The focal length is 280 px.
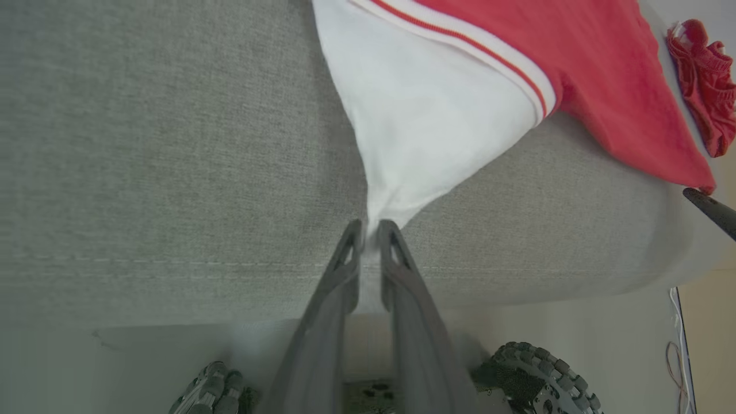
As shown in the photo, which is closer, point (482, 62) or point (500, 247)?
point (482, 62)

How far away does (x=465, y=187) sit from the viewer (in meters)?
0.16

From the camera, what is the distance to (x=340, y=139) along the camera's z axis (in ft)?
0.42

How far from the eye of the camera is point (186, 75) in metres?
0.10

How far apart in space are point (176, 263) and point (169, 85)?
6.9 centimetres

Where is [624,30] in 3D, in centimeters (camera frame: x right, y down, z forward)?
(22.5, -14.6, 23.2)

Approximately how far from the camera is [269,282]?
13.1 centimetres

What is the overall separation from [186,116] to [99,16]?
0.04m

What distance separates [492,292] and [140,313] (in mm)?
209

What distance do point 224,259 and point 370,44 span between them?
10.8cm

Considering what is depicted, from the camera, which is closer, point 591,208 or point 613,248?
point 591,208

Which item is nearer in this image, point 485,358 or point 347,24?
point 347,24

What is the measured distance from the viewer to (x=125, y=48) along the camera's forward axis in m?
0.09

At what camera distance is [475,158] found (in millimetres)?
130

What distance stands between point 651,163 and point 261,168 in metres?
0.30

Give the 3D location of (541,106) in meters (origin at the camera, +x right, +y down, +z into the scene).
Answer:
(0.089, -0.046, 0.141)

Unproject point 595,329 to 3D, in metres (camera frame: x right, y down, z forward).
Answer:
(0.576, 0.331, 0.678)

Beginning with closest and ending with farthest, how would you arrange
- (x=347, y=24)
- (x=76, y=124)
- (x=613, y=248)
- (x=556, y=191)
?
1. (x=76, y=124)
2. (x=347, y=24)
3. (x=556, y=191)
4. (x=613, y=248)

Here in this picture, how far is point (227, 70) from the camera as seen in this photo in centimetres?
10.6

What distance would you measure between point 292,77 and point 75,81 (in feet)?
0.24

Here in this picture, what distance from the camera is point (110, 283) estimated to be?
0.11 metres

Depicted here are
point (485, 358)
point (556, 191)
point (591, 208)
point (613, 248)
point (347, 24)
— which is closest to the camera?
point (347, 24)

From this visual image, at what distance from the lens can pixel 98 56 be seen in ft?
0.29
